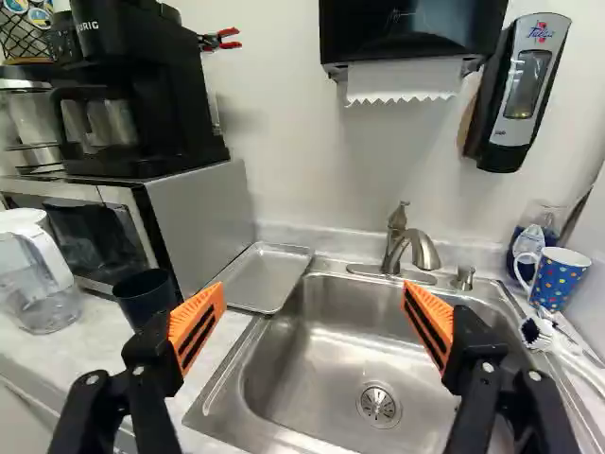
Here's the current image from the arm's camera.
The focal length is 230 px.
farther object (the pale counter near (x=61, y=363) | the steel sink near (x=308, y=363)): The steel sink
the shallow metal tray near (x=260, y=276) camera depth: 27 in
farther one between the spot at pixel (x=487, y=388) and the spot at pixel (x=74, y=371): The spot at pixel (x=74, y=371)
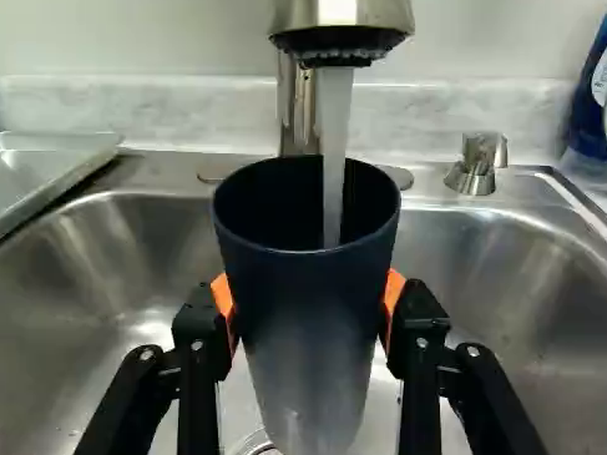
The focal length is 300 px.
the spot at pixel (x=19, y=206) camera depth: 11 in
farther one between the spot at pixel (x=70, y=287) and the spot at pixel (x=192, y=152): The spot at pixel (x=192, y=152)
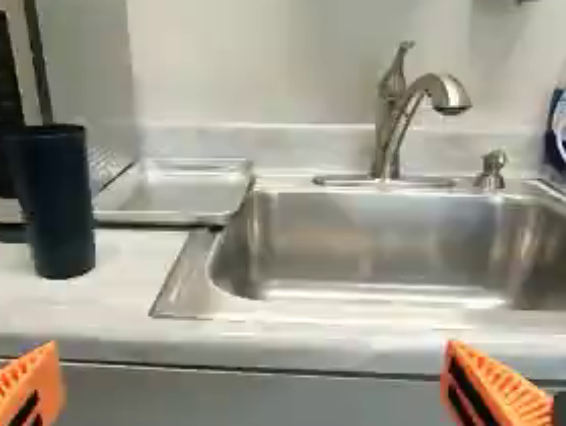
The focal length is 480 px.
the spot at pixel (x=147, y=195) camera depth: 32 in
